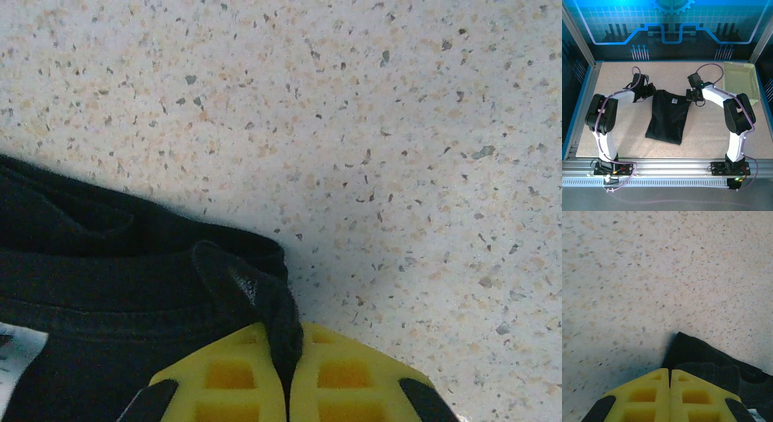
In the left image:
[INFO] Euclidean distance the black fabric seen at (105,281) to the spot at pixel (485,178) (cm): 13.8
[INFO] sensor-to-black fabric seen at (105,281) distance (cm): 12.4
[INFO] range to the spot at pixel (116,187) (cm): 13.8
